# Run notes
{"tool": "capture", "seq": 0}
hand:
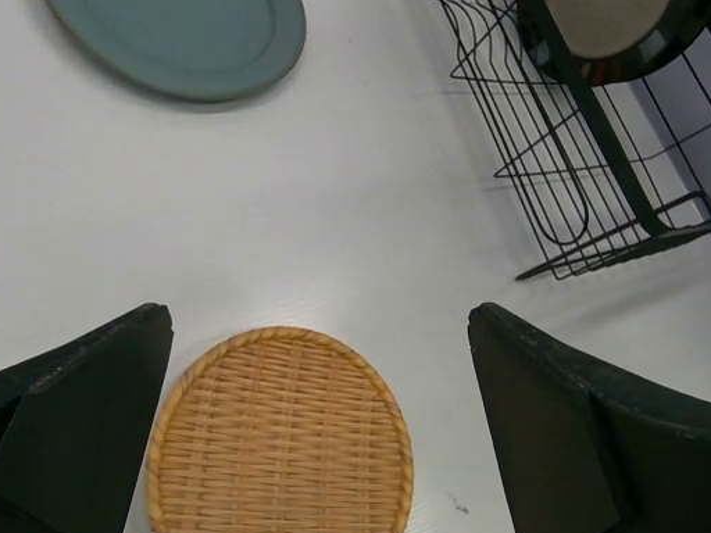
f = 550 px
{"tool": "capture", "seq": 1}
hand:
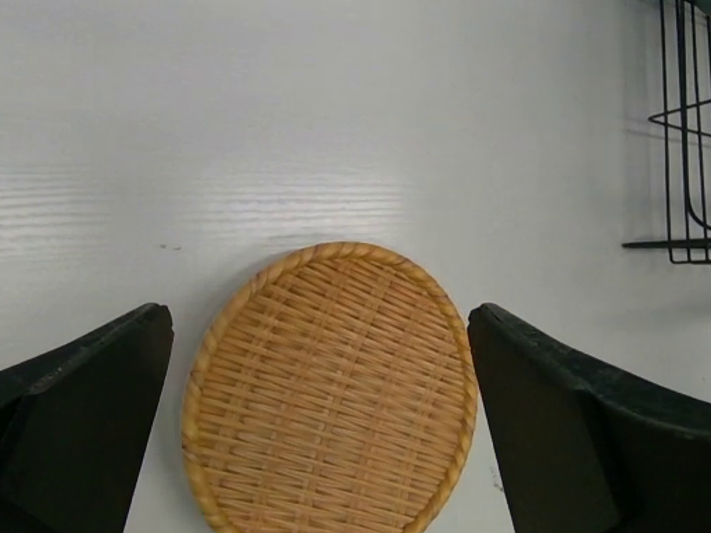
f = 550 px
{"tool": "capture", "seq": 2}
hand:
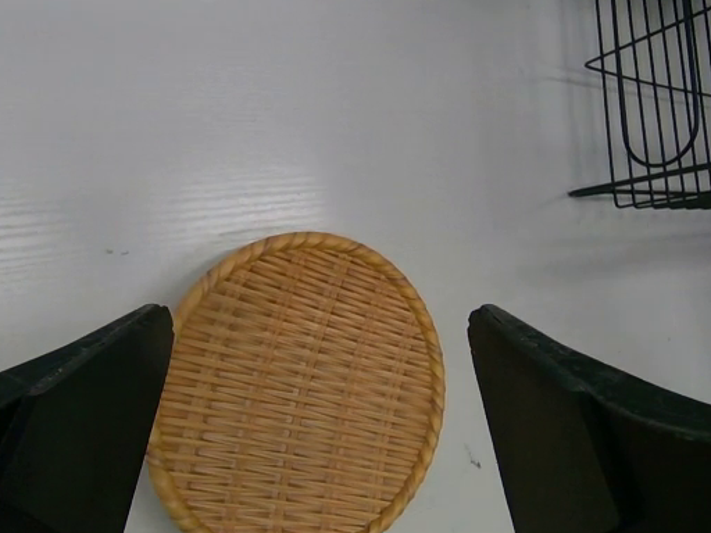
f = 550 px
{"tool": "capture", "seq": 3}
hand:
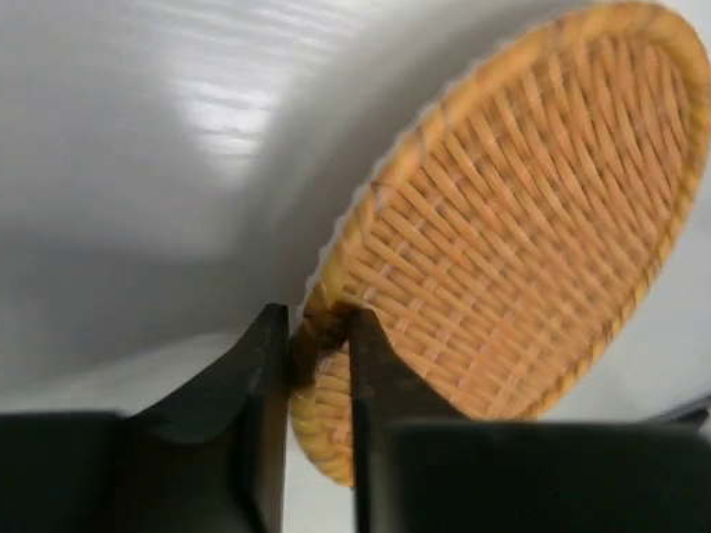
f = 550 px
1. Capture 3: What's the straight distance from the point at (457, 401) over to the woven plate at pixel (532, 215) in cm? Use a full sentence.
Taking depth into account, the point at (457, 401) and the woven plate at pixel (532, 215) are 9.6 centimetres apart.
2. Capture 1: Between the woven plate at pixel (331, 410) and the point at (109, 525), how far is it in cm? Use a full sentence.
The direct distance between the point at (109, 525) and the woven plate at pixel (331, 410) works out to 18.7 centimetres.
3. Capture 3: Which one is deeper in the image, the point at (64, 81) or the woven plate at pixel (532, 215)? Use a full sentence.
Out of the woven plate at pixel (532, 215) and the point at (64, 81), the one further from the camera is the woven plate at pixel (532, 215).
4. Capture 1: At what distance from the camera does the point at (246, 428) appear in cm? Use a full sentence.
From the lens, the point at (246, 428) is about 26.8 centimetres away.
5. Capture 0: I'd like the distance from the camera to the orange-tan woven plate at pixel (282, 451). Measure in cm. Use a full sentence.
Relative to the camera, the orange-tan woven plate at pixel (282, 451) sits at a depth of 35.2 centimetres.
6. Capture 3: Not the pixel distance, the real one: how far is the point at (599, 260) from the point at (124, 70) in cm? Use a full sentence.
The actual distance between the point at (599, 260) and the point at (124, 70) is close to 17.6 centimetres.
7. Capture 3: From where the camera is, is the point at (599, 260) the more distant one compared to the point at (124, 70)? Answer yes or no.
yes
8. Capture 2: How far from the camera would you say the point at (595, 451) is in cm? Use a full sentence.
The distance between the lens and the point at (595, 451) is 8.0 centimetres.
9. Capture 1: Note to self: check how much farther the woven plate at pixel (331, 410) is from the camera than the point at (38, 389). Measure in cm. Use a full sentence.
The woven plate at pixel (331, 410) is more remote from the camera than the point at (38, 389) by 20.7 centimetres.
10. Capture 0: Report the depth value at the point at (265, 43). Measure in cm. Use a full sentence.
Looking through the camera, the point at (265, 43) is about 47.1 centimetres away.
